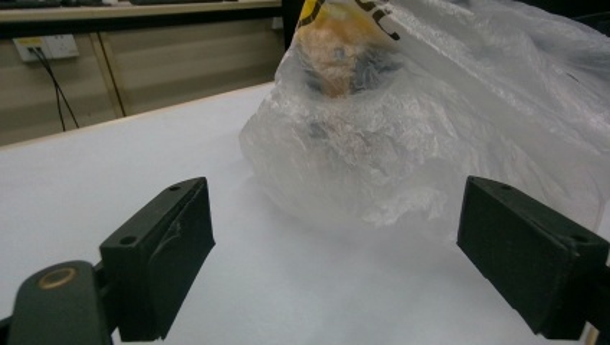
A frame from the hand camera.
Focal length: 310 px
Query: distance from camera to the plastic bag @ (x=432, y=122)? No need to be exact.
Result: 199 millimetres
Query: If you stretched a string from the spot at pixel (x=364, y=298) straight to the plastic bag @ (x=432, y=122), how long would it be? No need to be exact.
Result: 119 millimetres
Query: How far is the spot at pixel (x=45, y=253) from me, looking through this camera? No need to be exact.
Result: 225 millimetres
